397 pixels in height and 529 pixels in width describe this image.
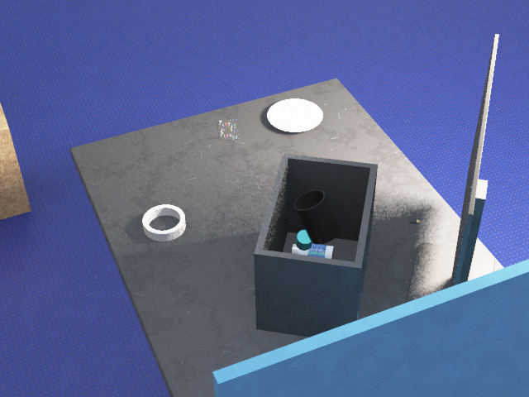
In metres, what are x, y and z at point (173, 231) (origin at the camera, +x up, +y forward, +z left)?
(-0.075, 1.895, 0.205)

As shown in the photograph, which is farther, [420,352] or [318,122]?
[318,122]

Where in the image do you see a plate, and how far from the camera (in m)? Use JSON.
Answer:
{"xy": [295, 115], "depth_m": 2.244}

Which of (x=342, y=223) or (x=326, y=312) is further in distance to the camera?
(x=342, y=223)

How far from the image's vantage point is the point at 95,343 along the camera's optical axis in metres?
2.597

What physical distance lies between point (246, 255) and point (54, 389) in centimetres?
94.1

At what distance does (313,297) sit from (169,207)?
49.3 cm

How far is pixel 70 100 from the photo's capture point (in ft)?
11.646

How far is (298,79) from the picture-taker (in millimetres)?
3641

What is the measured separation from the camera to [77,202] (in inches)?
121.16

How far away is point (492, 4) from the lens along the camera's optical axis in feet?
13.434

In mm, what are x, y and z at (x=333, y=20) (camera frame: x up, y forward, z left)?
(845, 4005, -327)

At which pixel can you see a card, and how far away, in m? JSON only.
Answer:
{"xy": [228, 129], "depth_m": 2.208}

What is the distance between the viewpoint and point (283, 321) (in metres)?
1.681

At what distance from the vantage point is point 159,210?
195.6 cm

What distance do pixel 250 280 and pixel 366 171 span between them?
342 millimetres

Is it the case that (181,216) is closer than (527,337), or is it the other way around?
(527,337)

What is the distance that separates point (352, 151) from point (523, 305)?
0.951 metres

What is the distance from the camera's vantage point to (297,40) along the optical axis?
12.707 feet
